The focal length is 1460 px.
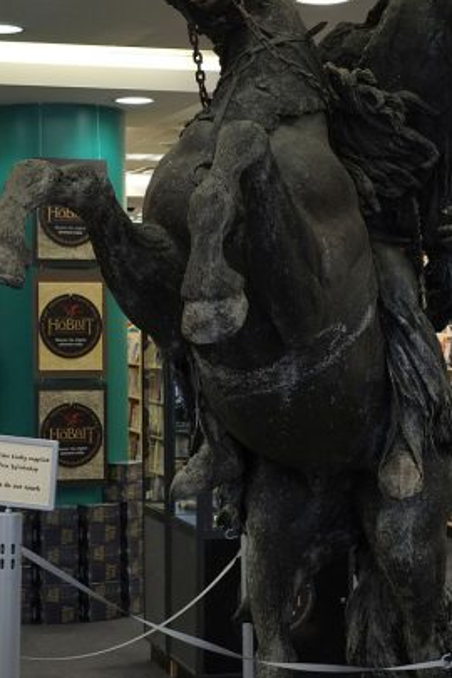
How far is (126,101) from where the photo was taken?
8.85m

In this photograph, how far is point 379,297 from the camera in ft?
11.5

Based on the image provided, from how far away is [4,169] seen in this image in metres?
8.75

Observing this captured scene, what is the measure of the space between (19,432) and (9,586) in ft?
16.8

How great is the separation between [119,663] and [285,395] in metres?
4.65

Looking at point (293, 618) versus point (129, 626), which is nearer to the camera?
point (293, 618)

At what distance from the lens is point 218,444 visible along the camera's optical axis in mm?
3528

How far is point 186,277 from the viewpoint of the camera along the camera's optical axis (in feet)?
8.92

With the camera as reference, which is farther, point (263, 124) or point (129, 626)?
point (129, 626)

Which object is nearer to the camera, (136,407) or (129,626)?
(129,626)

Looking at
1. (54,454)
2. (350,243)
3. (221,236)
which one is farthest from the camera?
(54,454)

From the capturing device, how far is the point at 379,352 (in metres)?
3.44

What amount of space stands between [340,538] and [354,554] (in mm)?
137

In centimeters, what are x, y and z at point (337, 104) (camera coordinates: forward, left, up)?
(349, -27, 56)

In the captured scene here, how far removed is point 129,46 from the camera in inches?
290

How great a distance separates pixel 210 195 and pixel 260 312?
42 centimetres

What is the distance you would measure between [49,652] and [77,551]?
2.85 ft

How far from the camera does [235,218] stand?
2.85 m

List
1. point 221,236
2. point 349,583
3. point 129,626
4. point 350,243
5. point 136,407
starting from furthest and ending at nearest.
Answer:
point 136,407
point 129,626
point 349,583
point 350,243
point 221,236

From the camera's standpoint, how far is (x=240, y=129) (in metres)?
2.91

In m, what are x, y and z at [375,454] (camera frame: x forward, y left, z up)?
(3.51, -0.36, -0.28)

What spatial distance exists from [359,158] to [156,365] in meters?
3.98

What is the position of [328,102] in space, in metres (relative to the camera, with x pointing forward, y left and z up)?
(3.43, -0.24, 0.55)
